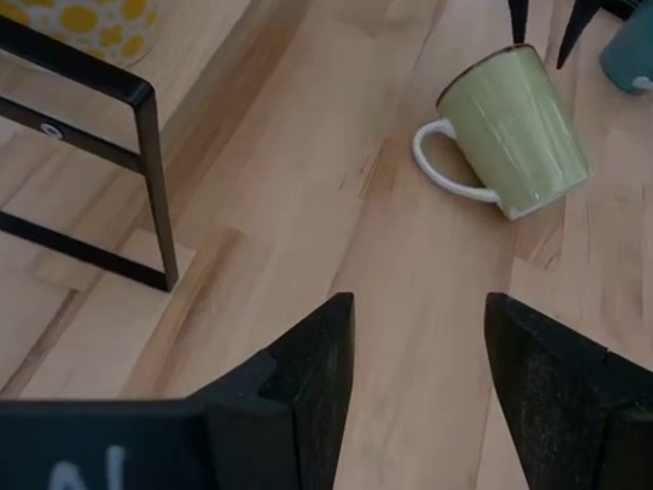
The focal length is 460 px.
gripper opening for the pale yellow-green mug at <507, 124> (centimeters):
12
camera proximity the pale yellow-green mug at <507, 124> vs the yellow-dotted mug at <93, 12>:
yellow-dotted mug
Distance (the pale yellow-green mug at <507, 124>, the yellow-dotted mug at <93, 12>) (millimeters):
278
